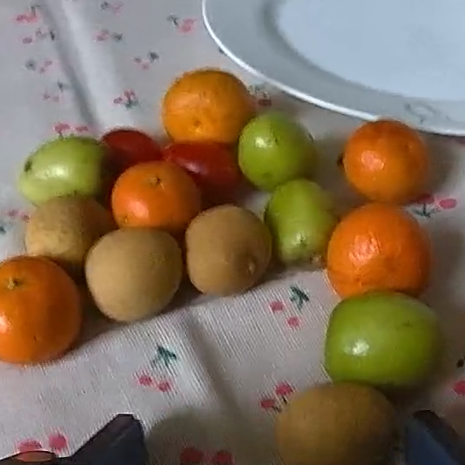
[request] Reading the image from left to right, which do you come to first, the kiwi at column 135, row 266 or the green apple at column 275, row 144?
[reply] the kiwi
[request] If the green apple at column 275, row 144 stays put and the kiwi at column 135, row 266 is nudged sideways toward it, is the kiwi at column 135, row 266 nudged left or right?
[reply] right
